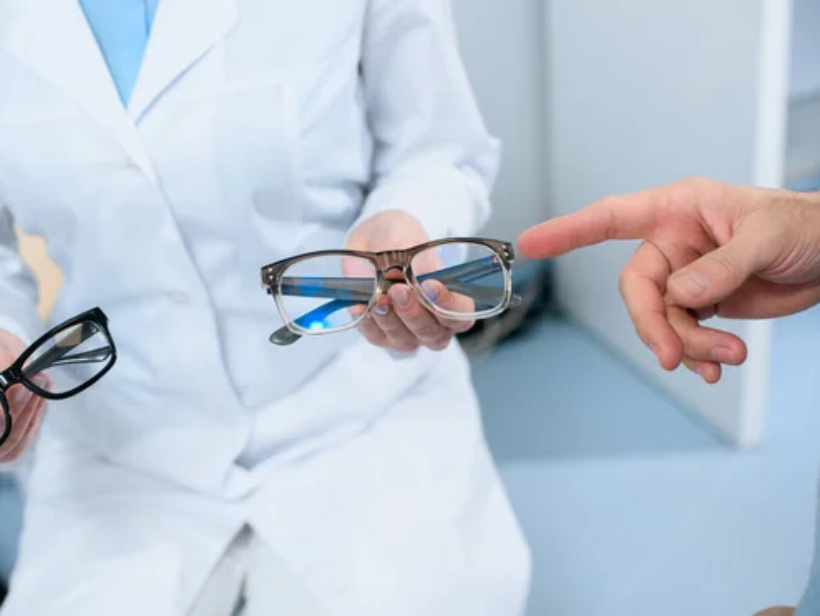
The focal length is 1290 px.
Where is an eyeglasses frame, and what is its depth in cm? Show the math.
Pixel: (384, 284)
Opposite edges: (274, 298), (513, 261)
Span in the image = sqrt((513 - 274)^2 + (298 - 261)^2) = 242 px
Physical span ≈ 13.3 cm
Distance = focal length * physical span / span in the image = 1290 * 13.3 / 242 = 70.9 cm
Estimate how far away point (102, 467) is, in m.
0.86
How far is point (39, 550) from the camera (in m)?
0.84
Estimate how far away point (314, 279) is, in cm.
71.3
